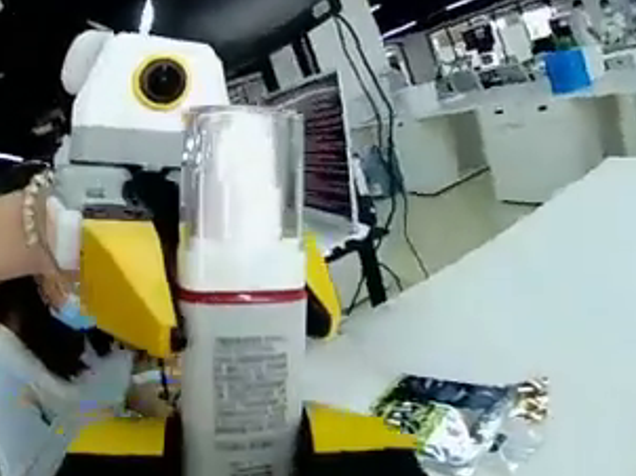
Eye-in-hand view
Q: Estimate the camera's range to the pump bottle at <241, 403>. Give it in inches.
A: 3.7
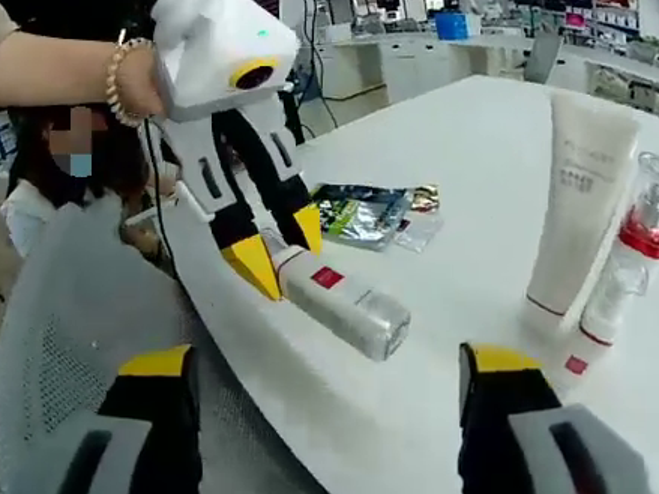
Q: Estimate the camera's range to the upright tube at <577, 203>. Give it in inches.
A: 5.9
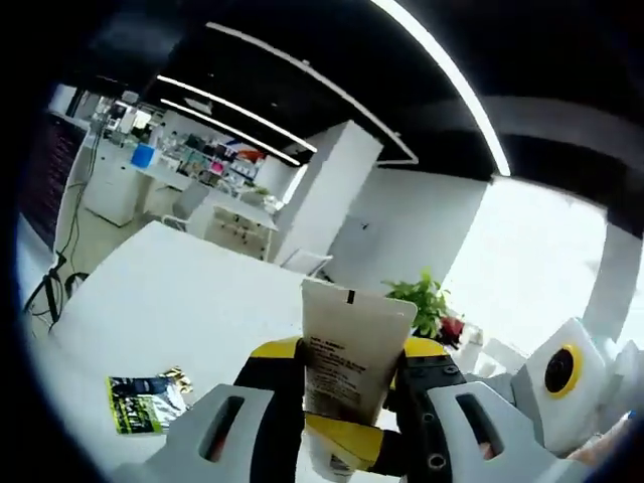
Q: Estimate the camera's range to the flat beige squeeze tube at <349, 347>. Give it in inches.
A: 3.6
